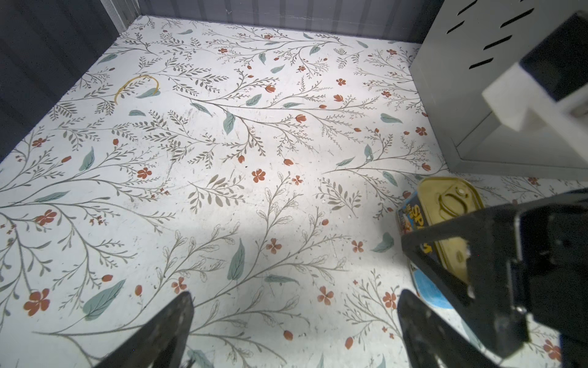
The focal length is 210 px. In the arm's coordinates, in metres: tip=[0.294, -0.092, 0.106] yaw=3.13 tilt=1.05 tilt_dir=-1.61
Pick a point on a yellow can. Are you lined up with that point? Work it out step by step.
Yellow can: at (444, 198)
Spot straight below the gripper: (286, 315)
Gap right in the picture ≈ 0.137 m
Gap up in the picture ≈ 0.081 m
Picture right, in the arm's axes = (cos(yaw), sin(yaw)) = (cos(3.13), sin(3.13)) = (-1.000, 0.012)
Picture up, in the arm's axes = (-sin(yaw), cos(yaw)) = (-0.012, -1.000)
Move = gap right × picture right + gap up × picture up = 0.137 × (-1.000, 0.012) + 0.081 × (-0.012, -1.000) = (-0.138, -0.079) m
Goal = tip + move = (0.294, -0.092) + (-0.138, -0.079) = (0.156, -0.171) m
Length of the move = √((-0.138)² + (-0.079)²) = 0.159 m
Lined up (within 0.02 m)? 0.159 ≥ 0.02, so no
